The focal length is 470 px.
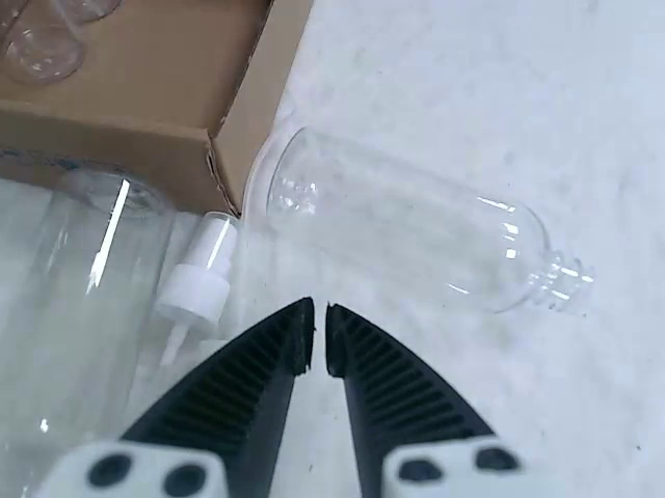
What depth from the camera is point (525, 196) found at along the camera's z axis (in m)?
0.20

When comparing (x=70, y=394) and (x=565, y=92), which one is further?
(x=565, y=92)

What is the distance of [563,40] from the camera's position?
0.25 m

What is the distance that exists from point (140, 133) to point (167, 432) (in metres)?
0.11

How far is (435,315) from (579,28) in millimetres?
185

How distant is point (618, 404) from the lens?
0.17 metres

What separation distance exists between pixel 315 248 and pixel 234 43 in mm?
135

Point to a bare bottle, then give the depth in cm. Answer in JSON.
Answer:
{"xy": [405, 234], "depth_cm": 19.1}

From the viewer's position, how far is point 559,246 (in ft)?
0.62

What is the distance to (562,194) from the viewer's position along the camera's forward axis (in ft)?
0.66

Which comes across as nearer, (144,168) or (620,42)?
(144,168)

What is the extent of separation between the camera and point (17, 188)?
0.20 meters

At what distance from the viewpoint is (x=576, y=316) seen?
17.8cm

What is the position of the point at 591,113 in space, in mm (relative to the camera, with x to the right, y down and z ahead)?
(119, -64, 223)

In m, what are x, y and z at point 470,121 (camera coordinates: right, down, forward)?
(0.060, -0.060, 0.219)

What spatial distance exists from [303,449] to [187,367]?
0.167 feet

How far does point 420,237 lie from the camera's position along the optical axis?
0.19 meters
